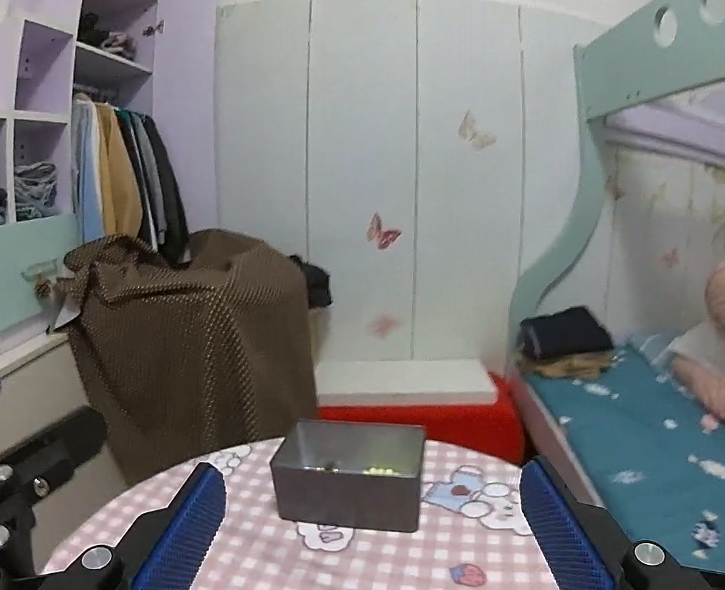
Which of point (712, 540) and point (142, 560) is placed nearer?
point (142, 560)

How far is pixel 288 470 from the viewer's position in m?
0.377

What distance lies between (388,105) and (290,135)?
37.9cm

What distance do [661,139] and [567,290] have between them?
796 millimetres

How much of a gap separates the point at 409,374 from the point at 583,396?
2.076 feet

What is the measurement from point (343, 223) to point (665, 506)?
4.515 feet

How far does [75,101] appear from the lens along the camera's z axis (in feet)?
3.303

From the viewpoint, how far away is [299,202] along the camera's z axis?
5.274ft

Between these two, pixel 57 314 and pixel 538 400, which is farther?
pixel 538 400

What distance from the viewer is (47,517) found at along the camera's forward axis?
71.9cm

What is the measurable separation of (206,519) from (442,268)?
157.9 cm

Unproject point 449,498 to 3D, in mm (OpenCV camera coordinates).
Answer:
(93, 213, 417)

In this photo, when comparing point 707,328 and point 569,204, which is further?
point 569,204

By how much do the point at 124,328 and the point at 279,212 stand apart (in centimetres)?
83.5

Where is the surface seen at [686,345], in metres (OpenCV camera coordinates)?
(1.157, 0.136, 1.230)

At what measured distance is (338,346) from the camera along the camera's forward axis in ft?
5.625

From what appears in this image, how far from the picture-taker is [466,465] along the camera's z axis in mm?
476

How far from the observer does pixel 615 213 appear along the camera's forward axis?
1516 millimetres

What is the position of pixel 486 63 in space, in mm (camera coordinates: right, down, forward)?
(459, -901, 1447)

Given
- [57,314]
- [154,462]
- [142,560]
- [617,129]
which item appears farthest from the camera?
[617,129]

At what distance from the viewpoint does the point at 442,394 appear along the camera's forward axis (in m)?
1.398

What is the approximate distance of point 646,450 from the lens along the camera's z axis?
0.898 m

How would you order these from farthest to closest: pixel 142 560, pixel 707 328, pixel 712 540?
pixel 707 328
pixel 712 540
pixel 142 560
